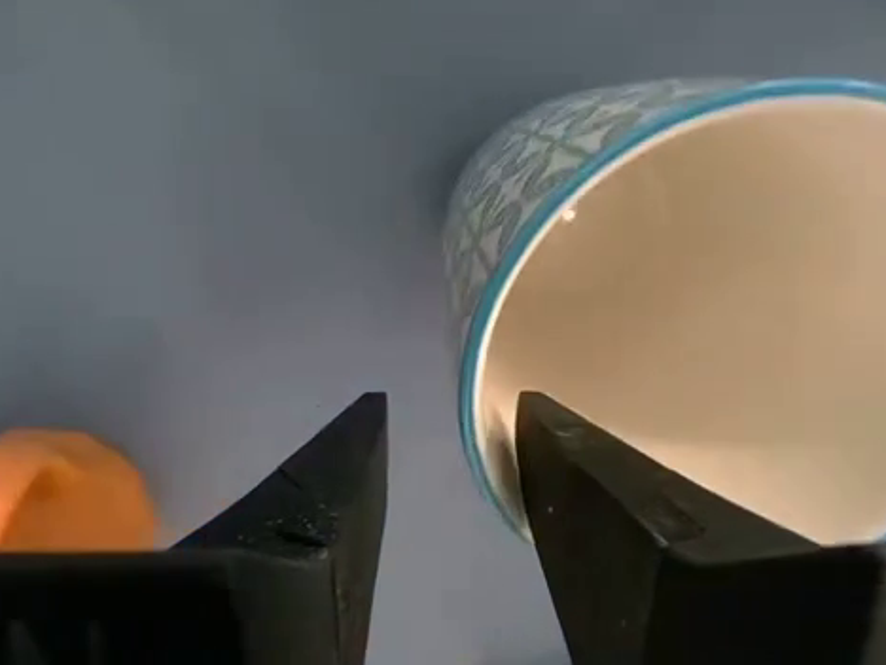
Question: Along the approach axis only, how far from the fingertips to the teal-patterned mug at pixel (714,307)? Reply in plain English.
Answer: Around 3.3 centimeters to go.

Question: Which direction, up or down in its own view, must the hand go to point right at the teal-patterned mug at pixel (714,307)? Reply in plain English.
Answer: The gripper should go up.

Question: Is the target, the teal-patterned mug at pixel (714,307), left or right of where the fingers are? Reply in plain English.
Answer: Hmm, right.

